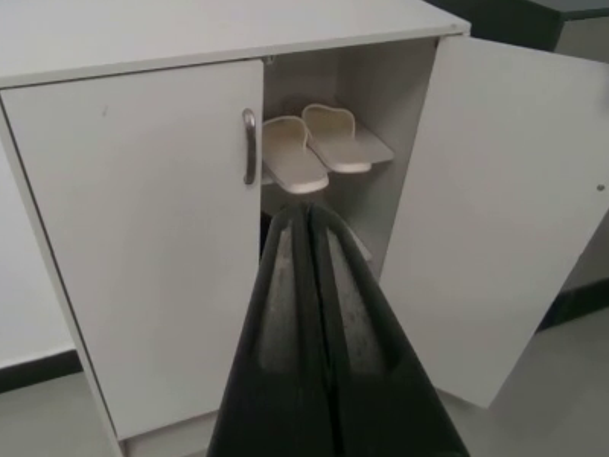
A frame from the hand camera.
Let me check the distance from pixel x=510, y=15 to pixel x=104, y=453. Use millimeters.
It's about 962 mm.
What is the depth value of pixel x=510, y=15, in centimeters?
Pixel x=510, y=15 sits about 68.4 cm away.
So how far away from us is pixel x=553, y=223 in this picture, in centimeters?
Depth: 64.0 cm.
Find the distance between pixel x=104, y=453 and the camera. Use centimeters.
The camera is 87.4 cm from pixel x=104, y=453.
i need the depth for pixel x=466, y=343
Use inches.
Roughly 31.8 in.
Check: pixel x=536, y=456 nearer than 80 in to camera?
yes
